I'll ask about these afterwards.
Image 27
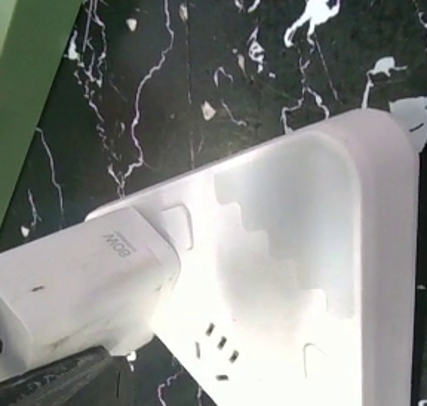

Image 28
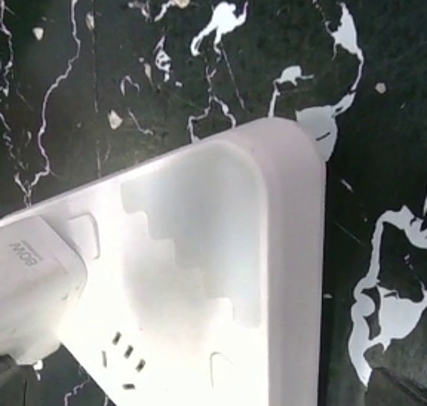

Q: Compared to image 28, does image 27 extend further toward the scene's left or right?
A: left
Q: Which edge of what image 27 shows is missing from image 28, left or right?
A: left
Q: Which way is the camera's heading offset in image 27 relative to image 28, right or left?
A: left
